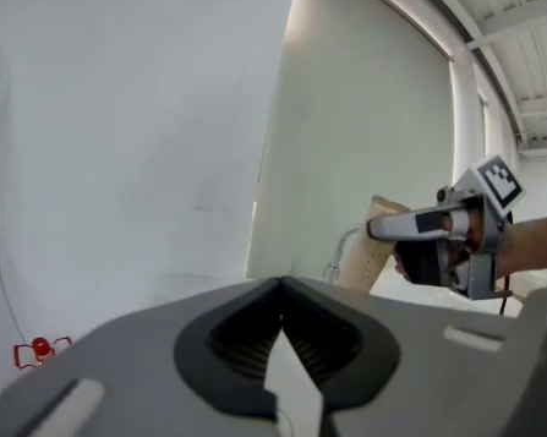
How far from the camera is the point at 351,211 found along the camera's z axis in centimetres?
78.8

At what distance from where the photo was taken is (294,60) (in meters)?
0.578

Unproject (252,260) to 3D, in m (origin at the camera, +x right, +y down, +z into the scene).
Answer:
(-0.077, 0.157, 0.690)

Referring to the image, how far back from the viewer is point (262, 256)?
0.699 meters

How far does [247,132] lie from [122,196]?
0.372 metres

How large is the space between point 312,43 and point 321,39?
0.062 metres

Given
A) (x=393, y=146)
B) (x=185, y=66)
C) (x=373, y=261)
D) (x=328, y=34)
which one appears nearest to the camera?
(x=373, y=261)

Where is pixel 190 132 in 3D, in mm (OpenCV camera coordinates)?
(-213, -213, 411)

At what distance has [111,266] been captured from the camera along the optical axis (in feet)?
1.389

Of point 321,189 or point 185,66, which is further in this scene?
point 321,189

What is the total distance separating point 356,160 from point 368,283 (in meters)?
0.689

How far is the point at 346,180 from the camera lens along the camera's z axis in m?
0.751

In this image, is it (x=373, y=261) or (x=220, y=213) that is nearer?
(x=373, y=261)

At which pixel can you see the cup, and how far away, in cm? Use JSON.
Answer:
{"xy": [379, 252], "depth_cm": 19.2}

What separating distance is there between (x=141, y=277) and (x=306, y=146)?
703 millimetres

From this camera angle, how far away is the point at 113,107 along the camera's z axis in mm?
337

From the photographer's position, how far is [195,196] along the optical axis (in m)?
0.449

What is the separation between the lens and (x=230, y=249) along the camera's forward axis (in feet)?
1.658
